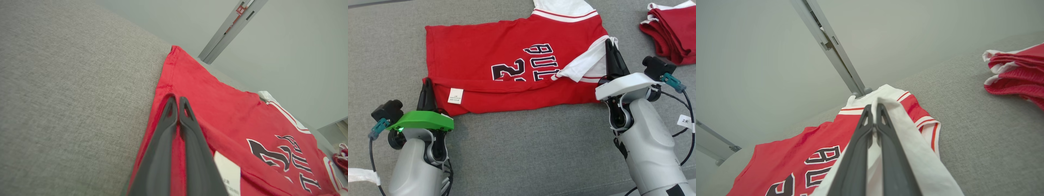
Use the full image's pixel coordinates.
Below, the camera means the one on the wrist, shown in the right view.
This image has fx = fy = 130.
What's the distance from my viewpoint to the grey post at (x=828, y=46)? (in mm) 548
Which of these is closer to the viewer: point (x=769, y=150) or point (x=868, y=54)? point (x=769, y=150)
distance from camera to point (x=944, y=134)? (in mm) 166
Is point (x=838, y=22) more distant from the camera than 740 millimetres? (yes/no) No.
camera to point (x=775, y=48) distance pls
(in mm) 546
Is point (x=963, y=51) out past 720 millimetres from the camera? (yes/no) No.
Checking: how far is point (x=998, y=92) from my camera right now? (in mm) 166
